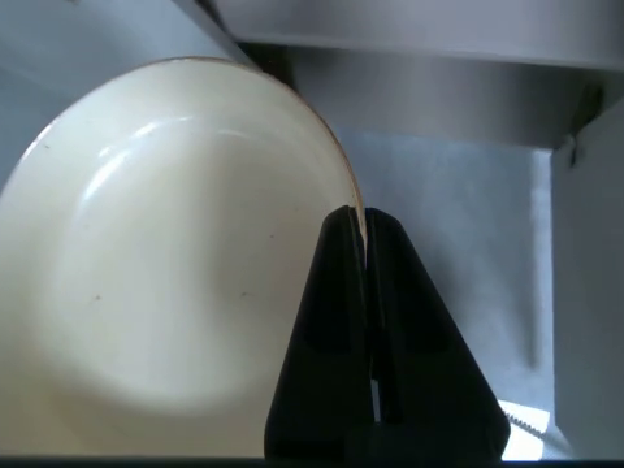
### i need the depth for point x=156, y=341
Around 17.8 centimetres

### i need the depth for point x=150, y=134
Around 19.2 centimetres

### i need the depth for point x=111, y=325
Around 18.1 centimetres

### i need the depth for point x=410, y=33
Around 39.0 centimetres

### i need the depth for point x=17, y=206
Around 18.1 centimetres

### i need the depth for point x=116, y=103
Around 18.3 centimetres

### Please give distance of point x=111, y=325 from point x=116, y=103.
Around 9.3 centimetres

